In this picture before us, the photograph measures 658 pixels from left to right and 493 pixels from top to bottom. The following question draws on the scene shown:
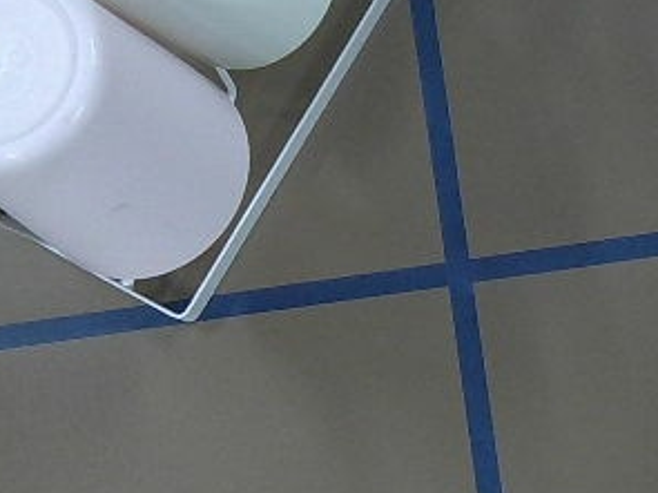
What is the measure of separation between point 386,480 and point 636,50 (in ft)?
0.670

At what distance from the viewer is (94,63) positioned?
0.929 feet

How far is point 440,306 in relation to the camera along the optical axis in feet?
1.371

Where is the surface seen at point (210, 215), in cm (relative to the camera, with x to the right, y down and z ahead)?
(-3.6, -1.0, 33.5)

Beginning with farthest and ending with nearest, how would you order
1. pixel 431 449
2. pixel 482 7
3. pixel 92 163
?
pixel 482 7 → pixel 431 449 → pixel 92 163

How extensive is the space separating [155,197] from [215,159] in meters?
0.026

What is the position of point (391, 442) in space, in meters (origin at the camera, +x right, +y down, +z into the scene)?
(0.025, 0.078, 0.411)

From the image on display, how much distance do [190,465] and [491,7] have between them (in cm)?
22.5

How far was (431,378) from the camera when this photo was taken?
41.3 cm

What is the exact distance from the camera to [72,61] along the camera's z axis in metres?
0.282

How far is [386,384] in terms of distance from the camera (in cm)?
41.5

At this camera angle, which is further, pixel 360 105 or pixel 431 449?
pixel 360 105

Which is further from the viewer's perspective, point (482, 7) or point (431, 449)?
point (482, 7)

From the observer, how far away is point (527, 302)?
41.2cm

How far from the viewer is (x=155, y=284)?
437 millimetres

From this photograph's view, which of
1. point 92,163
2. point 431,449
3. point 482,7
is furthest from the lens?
point 482,7

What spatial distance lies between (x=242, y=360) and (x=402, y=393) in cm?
6.7

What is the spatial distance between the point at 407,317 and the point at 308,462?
0.070 metres

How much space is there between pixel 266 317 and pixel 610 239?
14.3 centimetres

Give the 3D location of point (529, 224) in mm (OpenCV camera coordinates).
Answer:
(81, -9, 418)

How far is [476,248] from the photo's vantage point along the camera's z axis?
420mm

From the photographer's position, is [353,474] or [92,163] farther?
[353,474]

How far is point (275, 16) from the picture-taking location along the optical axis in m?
0.340
